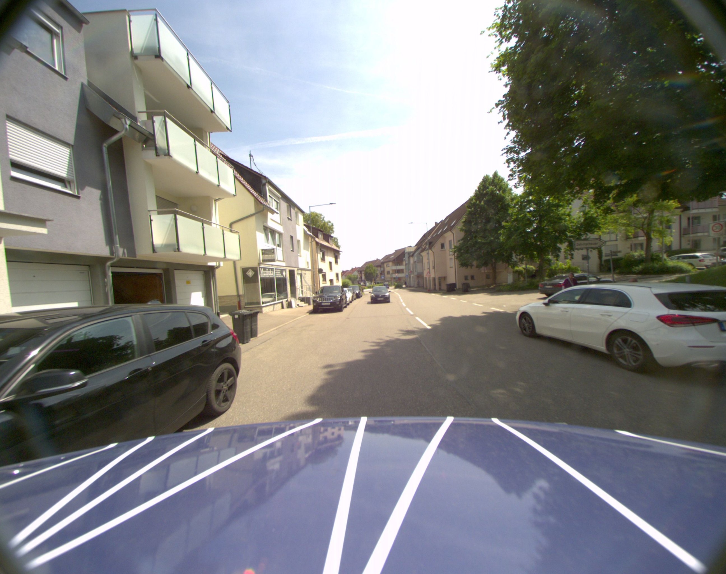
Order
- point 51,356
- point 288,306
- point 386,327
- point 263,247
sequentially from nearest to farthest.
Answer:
point 51,356
point 386,327
point 263,247
point 288,306

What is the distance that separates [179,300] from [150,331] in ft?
29.9

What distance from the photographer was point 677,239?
30.6 m

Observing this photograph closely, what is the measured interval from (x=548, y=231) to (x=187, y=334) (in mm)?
28149

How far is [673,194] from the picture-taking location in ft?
30.8

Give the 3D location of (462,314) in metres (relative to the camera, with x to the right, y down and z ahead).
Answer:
(4.91, 1.25, 12.75)

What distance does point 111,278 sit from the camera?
7493 millimetres

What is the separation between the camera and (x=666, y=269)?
23724mm

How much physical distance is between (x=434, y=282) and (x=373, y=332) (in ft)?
138

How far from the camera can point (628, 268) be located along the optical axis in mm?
26919

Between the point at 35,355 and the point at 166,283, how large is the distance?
8961mm

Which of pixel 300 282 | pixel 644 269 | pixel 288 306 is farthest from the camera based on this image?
pixel 644 269

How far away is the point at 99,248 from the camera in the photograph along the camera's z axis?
650 cm

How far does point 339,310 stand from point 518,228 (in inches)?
811

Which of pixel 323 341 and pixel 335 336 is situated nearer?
pixel 323 341

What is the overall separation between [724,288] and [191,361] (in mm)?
15868

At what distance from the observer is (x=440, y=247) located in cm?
4055

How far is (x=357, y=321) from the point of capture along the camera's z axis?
1212 centimetres

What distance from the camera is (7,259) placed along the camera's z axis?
500 cm

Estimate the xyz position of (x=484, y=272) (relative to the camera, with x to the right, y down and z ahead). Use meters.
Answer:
(16.39, -2.36, 34.91)

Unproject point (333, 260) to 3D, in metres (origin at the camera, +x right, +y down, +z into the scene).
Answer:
(-4.45, -4.28, 36.98)

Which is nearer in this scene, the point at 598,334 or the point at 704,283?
the point at 598,334
